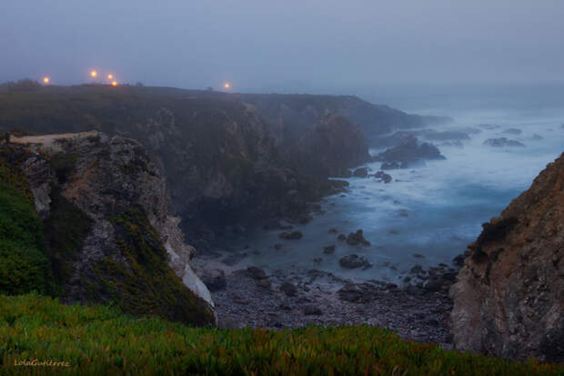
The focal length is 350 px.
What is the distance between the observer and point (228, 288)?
31.0m

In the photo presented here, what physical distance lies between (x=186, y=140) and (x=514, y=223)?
157ft

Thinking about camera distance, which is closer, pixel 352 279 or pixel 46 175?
pixel 46 175

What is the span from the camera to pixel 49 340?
4.63 m

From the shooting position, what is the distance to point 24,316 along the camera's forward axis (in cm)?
619

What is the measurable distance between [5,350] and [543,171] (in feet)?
74.3

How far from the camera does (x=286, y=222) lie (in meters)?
48.2

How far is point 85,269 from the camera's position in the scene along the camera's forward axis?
516 inches

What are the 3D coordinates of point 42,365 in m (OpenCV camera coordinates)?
(-2.25, 1.66, 3.25)

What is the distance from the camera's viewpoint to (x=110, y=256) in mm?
14445

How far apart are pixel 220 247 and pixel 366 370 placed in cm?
3995

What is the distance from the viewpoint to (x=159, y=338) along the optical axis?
16.2 ft

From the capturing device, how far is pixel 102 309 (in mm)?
7297

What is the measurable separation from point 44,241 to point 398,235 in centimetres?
3992

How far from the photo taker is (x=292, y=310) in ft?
88.0

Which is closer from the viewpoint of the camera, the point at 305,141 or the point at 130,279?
the point at 130,279

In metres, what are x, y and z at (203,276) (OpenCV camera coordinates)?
(-7.06, 7.92, 31.11)

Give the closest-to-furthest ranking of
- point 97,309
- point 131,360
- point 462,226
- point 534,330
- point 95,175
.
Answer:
point 131,360
point 97,309
point 534,330
point 95,175
point 462,226

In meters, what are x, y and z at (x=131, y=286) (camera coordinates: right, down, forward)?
(-6.03, 3.93, 13.88)

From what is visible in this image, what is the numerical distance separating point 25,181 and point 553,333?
20730mm

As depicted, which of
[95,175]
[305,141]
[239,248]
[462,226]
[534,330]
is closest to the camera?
[534,330]

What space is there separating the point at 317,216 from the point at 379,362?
153 ft
